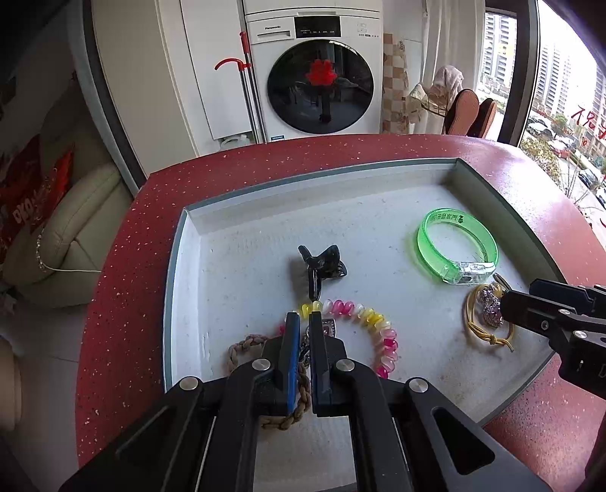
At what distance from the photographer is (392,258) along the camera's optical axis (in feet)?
0.555

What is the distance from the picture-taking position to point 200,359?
134 mm

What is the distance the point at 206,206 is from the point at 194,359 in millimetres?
123

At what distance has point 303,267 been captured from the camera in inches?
6.77

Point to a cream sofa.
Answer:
(64, 235)

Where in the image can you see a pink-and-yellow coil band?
[375,326]

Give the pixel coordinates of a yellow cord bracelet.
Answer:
(471, 323)

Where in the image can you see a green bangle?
[456,246]

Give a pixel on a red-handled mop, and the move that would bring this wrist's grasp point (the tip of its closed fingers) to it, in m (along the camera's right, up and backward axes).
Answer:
(246,76), offset (-0.213, 0.694, -0.503)

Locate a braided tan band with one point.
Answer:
[242, 346]

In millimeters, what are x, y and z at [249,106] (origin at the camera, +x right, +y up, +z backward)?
(-214, 582, -738)

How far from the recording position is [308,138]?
1.043 ft

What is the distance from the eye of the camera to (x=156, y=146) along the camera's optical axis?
0.687 meters

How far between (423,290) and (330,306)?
0.224 feet

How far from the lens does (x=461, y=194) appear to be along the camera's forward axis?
0.215 m

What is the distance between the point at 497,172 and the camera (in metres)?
0.254

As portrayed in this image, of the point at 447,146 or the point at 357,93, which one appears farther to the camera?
the point at 357,93

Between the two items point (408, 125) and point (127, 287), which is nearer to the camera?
point (127, 287)

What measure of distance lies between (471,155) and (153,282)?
46.0 centimetres

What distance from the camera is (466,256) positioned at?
0.535 ft

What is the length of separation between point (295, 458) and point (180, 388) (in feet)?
0.276

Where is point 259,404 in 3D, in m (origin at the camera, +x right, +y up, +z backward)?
(-0.015, -0.047, -0.064)

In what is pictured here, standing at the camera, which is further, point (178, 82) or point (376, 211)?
point (178, 82)
